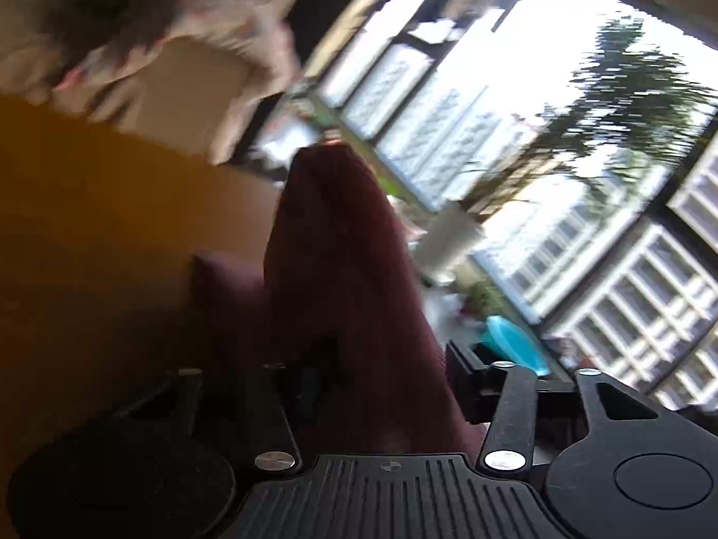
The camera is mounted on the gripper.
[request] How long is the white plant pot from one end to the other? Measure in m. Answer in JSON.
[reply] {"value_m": 0.40}
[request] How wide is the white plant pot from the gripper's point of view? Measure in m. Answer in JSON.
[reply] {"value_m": 0.23}
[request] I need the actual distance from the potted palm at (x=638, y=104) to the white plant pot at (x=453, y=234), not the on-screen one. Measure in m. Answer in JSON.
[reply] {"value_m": 1.20}
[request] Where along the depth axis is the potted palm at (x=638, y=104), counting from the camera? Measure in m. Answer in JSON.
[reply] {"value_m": 1.56}
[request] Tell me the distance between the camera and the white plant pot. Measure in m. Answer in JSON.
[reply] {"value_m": 1.94}
